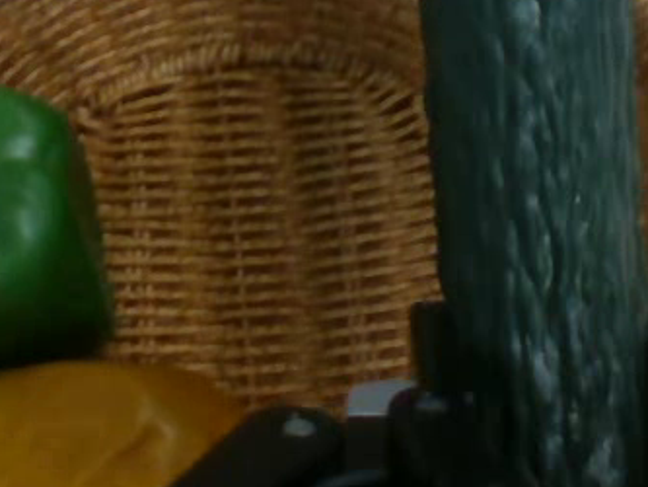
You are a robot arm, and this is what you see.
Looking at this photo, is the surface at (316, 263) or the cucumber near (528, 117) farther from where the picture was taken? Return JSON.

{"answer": "surface at (316, 263)"}

